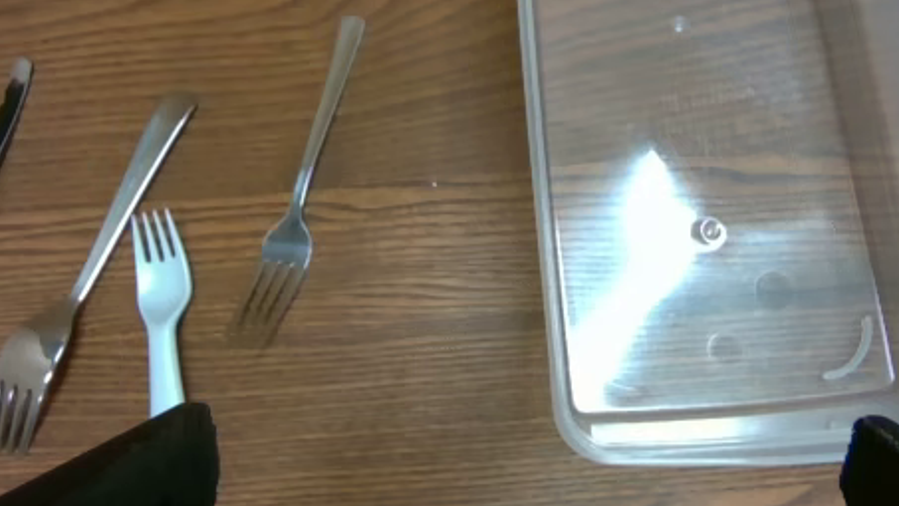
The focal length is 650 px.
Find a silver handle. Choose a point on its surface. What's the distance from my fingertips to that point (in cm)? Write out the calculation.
Where the fingertips would meet: pixel (526, 436), depth ≈ 9.5 cm
Silver handle: pixel (177, 106), depth ≈ 33.7 cm
Ahead = object depth - fingertip depth = 33.7 - 9.5 = 24.2 cm
Right of the fingertips ≈ -18.6 cm
Down from the fingertips ≈ -8.8 cm
Total distance = sqrt(ahead^2 + right^2 + down^2) = sqrt(24.2^2 + (-18.6)^2 + (-8.8)^2) = 31.8 cm
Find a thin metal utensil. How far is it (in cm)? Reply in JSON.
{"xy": [286, 245], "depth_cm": 31.9}
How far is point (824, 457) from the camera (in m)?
0.21
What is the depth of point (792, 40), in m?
0.36
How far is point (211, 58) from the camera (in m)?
0.35
